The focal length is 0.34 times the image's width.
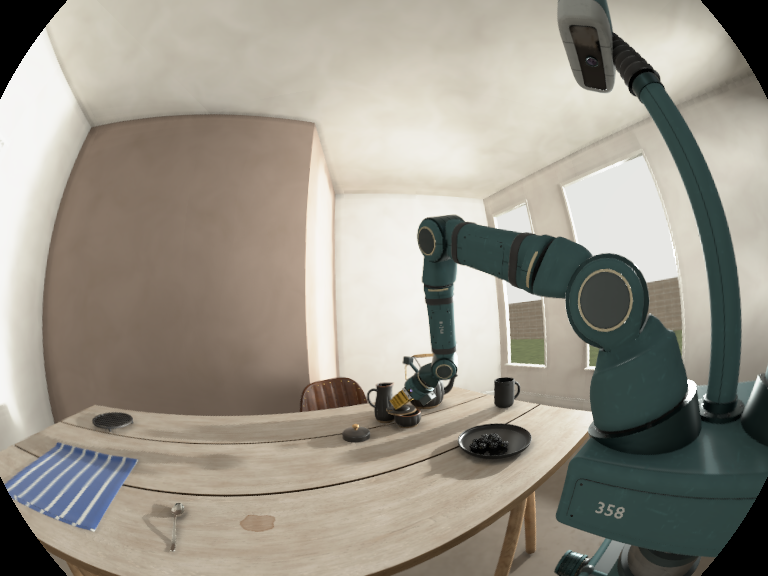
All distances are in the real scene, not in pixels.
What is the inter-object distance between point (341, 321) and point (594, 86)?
283.1 cm

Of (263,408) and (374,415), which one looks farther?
(263,408)

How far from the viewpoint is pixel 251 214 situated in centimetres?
147.5

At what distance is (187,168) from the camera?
4.218 feet

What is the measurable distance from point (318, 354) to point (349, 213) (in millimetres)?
1852

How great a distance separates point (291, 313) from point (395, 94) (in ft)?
5.593

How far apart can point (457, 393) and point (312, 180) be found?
1727mm

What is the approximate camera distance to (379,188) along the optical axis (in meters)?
2.986

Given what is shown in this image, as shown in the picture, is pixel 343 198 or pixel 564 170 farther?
pixel 343 198

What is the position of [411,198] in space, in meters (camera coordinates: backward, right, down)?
(-3.161, 0.353, -1.148)

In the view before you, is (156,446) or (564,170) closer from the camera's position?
(156,446)

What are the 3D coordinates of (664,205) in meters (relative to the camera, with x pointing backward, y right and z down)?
(-1.180, 2.423, -0.713)

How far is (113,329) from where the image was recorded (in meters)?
0.953

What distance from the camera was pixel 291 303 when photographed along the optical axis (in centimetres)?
152.5

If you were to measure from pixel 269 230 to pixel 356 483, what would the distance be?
4.895 ft

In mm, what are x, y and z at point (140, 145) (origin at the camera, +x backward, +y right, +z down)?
(-1095, -1829, -1070)

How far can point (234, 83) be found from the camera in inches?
45.81

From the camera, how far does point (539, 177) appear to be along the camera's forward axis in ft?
8.008

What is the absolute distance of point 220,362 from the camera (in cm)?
127.4

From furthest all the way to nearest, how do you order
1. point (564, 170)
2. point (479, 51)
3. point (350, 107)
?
point (564, 170) → point (350, 107) → point (479, 51)

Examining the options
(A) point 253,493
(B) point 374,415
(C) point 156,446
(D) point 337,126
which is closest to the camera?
(A) point 253,493

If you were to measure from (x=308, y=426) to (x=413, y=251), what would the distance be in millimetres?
2521

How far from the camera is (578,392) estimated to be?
6.493 feet
